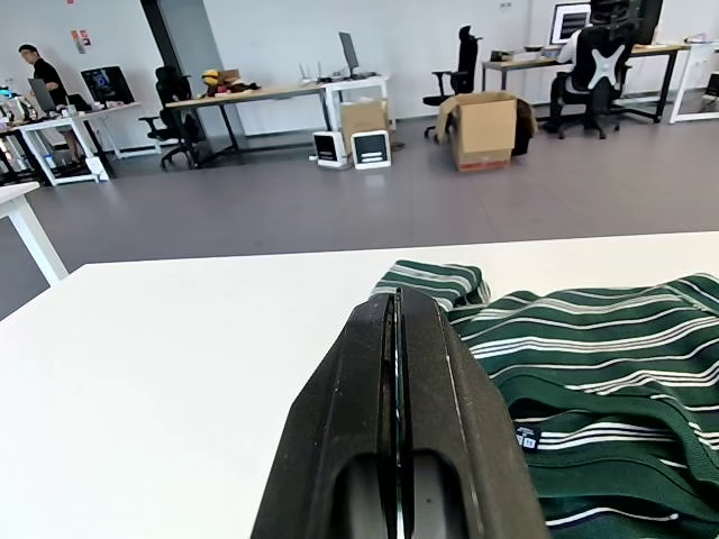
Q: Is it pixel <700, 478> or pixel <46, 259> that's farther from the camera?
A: pixel <46, 259>
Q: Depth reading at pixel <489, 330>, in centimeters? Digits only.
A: 27.2
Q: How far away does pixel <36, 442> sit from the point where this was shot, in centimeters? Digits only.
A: 28.4
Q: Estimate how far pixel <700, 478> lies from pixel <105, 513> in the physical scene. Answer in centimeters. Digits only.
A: 36.6
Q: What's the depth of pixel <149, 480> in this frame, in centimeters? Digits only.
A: 24.8
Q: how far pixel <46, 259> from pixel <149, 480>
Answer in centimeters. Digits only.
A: 105.0
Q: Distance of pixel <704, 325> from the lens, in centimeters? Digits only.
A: 24.3
